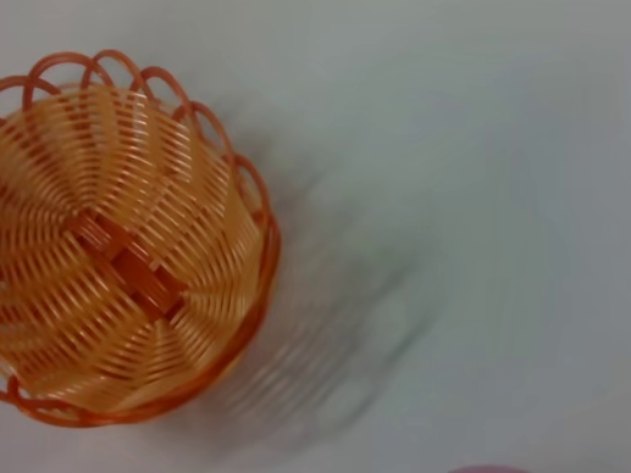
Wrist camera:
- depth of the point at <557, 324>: 23.8 centimetres
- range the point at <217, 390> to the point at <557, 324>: 11.9 centimetres
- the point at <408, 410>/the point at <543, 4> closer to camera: The point at <408, 410>
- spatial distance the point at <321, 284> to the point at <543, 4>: 15.2 centimetres
